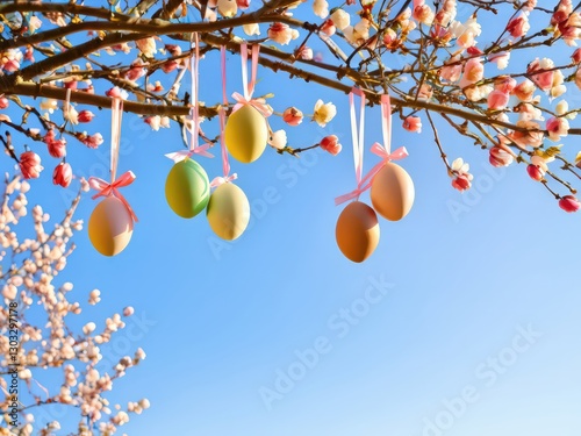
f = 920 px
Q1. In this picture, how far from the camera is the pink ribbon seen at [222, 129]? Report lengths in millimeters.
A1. 931 millimeters

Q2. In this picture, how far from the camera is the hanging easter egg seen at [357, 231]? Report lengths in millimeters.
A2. 904 millimeters

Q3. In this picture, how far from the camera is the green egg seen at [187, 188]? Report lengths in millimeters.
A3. 883 millimeters

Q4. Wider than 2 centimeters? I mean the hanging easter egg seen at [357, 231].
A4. Yep

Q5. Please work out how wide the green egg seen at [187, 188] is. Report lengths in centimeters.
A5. 4.3 centimeters

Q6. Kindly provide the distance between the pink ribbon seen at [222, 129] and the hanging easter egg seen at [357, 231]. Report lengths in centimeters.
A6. 17.1 centimeters

